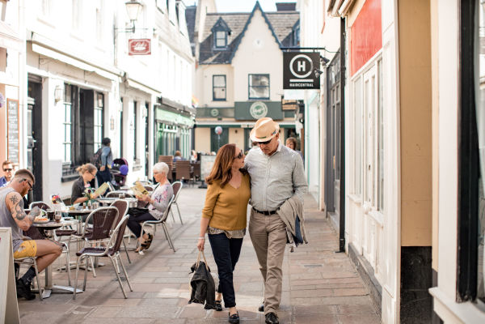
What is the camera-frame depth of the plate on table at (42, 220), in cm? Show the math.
Opposite edges: (33, 220), (49, 220)
True size across the view ≈ 18.1 cm
Size in pixels = 49 - 33 = 16 px
Focal length ≈ 610 px
Depth = focal length * true size / size in pixels = 610 * 18.1 / 16 = 690.1 cm
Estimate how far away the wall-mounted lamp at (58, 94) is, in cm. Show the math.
Opposite edges: (57, 84), (56, 103)
True size across the view ≈ 40.9 cm
Size in pixels = sqrt((57 - 56)^2 + (103 - 84)^2) = 19 px
Depth = focal length * true size / size in pixels = 610 * 40.9 / 19 = 1313.1 cm
